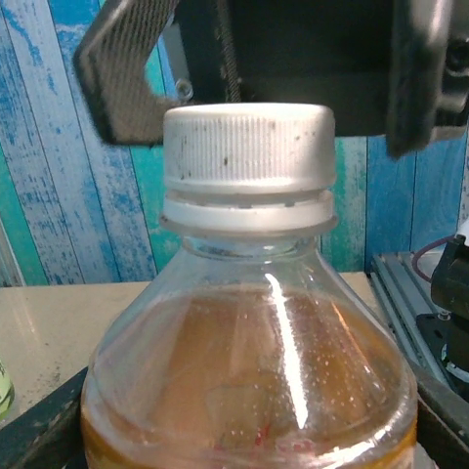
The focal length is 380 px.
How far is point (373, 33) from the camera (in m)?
0.12
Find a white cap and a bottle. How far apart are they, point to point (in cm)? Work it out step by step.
White cap: pixel (250, 166), depth ≈ 5.6 cm
Bottle: pixel (248, 361), depth ≈ 6.0 cm
Difference in the image plane ≈ 3.0 cm
Depth difference = 6.0 - 5.6 = 0.4 cm
Total distance = sqrt(difference in the image plane^2 + depth difference^2) = sqrt(3.0^2 + 0.4^2) = 3.0 cm
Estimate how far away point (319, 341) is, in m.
0.06
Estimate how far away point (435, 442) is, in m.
0.06
